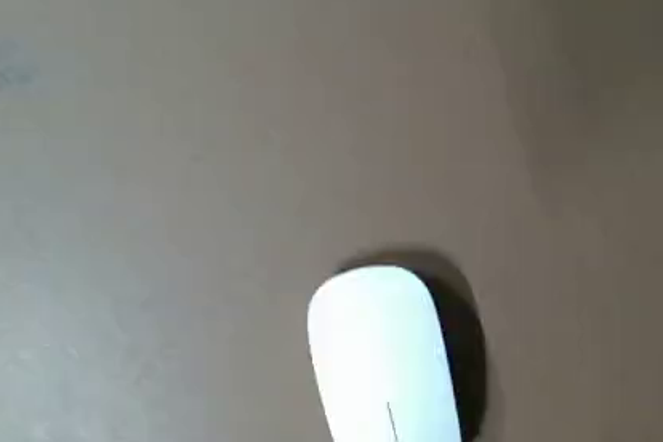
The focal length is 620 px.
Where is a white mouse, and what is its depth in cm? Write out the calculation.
Location: (373, 321)
Edges: (320, 392), (447, 365)
Size in pixels = sqrt((447 - 320)^2 + (392 - 365)^2) = 130 px
Physical size ≈ 5.7 cm
Depth = focal length * physical size / size in pixels = 620 * 5.7 / 130 = 27.2 cm
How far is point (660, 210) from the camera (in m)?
0.263
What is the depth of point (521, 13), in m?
0.240
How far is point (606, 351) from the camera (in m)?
0.284
